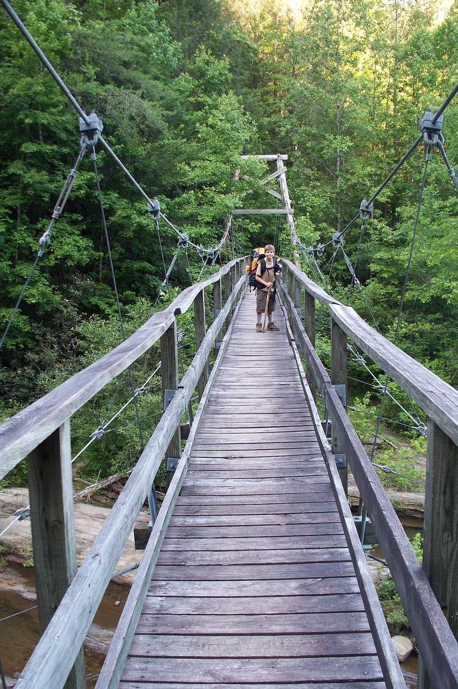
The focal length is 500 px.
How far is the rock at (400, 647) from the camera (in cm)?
500.4
